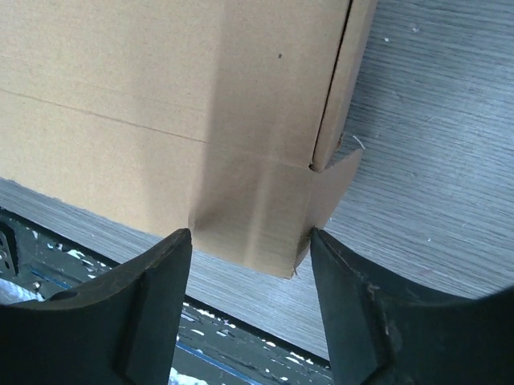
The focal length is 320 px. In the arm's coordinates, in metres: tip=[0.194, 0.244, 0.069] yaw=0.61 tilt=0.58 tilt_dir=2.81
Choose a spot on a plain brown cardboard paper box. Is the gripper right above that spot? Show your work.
Plain brown cardboard paper box: pixel (161, 115)
Where the gripper would land: (248, 233)
Gap right in the image ≈ -0.034 m
Gap up in the image ≈ 0.054 m
Image right, in the arm's axes = (cos(yaw), sin(yaw)) = (cos(0.61), sin(0.61)) = (0.820, 0.573)
Image up, in the arm's axes = (-sin(yaw), cos(yaw)) = (-0.573, 0.820)
Move = gap right × image right + gap up × image up = -0.034 × (0.820, 0.573) + 0.054 × (-0.573, 0.820) = (-0.059, 0.025) m
New position = tip + move = (0.194, 0.244) + (-0.059, 0.025) = (0.135, 0.269) m
Distance to move = √((-0.059)² + 0.025²) = 0.064 m
Lined up (within 0.02 m)? 0.064 ≥ 0.02, so no
